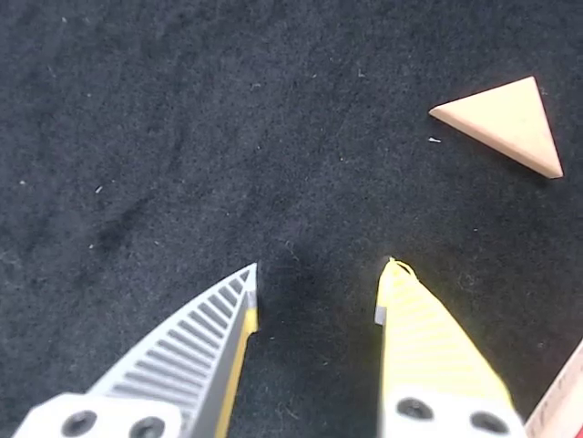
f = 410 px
The distance from the camera to the point at 516,203 is 14.4 cm.
The distance from the camera to the point at 358,334 is 14.2 cm.
The tan triangle at pixel 506,123 and the point at 361,407 sit about 10.6 cm from each other.
Between the point at 536,119 and the point at 516,203, the distance is 2.9 cm.
In camera coordinates, the tan triangle at pixel 506,123 has a depth of 13.6 cm.
Going straight from the point at 370,277 to the point at 144,197 covers 8.1 cm.
